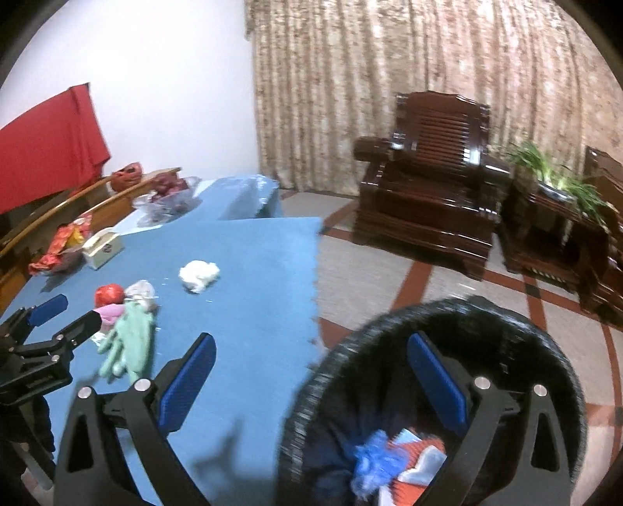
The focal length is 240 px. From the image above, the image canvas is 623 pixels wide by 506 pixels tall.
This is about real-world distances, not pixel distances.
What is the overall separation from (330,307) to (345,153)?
5.223 ft

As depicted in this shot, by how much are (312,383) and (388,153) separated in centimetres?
134.0

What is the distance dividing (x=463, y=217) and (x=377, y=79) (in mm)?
1383

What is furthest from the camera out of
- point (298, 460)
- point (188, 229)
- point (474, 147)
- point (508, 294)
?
point (474, 147)

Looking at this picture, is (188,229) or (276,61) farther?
(276,61)

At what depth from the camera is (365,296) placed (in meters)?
1.058

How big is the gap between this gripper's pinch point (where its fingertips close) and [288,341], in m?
0.161

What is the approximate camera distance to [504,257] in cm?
118.6

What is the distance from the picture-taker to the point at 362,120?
177.4cm

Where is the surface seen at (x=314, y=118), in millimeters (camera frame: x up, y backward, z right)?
(1389, -1968, 23)

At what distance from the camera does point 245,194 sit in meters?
0.868

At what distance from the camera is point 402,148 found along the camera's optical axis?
1476 mm

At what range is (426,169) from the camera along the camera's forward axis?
4.744 ft

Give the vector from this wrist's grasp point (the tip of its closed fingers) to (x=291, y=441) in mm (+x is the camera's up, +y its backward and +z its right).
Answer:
(-104, -24, -18)

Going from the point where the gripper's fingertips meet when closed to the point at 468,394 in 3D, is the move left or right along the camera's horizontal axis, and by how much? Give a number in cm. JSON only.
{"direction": "right", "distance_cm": 5.1}

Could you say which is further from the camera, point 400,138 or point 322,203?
point 322,203

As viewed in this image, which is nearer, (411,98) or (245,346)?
(245,346)

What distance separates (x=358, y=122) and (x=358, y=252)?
1.271 m

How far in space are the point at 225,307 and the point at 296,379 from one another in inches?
6.29

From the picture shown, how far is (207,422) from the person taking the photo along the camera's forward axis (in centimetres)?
18.8

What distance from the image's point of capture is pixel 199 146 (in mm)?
1800

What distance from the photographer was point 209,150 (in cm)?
190.5

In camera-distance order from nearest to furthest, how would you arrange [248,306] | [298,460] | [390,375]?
1. [298,460]
2. [390,375]
3. [248,306]

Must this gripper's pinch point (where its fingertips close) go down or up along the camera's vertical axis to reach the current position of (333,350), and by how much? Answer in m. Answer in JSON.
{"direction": "down", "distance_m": 0.048}

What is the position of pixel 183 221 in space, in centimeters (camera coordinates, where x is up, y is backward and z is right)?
(13.2, -63.5, -38.4)

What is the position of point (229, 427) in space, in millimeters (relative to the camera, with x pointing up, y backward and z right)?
(-159, -186, -81)

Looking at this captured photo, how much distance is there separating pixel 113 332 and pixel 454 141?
6.197 feet
